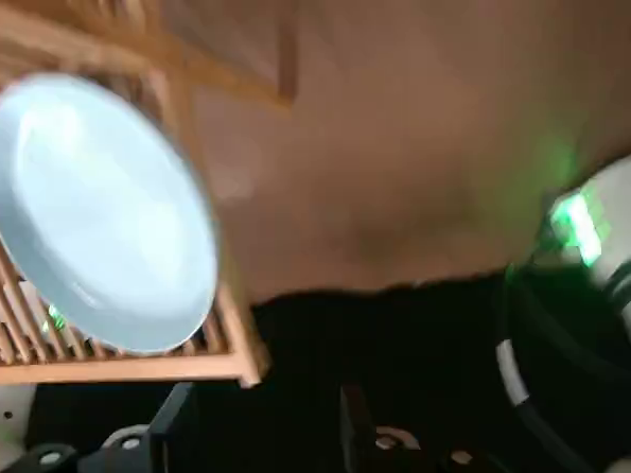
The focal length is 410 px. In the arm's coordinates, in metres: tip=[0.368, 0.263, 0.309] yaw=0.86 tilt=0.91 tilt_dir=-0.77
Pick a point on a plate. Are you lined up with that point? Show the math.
Plate: pixel (99, 209)
Going straight down, the gripper lands: above the image
Error right in the image ≈ -0.127 m
Error up in the image ≈ -0.050 m
Image right, in the arm's axes = (cos(yaw), sin(yaw)) = (cos(0.86), sin(0.86)) = (0.652, 0.758)
Image up, in the arm's axes = (-sin(yaw), cos(yaw)) = (-0.758, 0.652)
Move = error right * image right + error up * image up = -0.127 * (0.652, 0.758) + (-0.050) * (-0.758, 0.652) = (-0.045, -0.129) m
New position = tip + move = (0.368, 0.263) + (-0.045, -0.129) = (0.323, 0.134) m
Length of the move = sqrt((-0.045)^2 + (-0.129)^2) = 0.137 m
Lined up (within 0.02 m)? 0.137 >= 0.02, so no
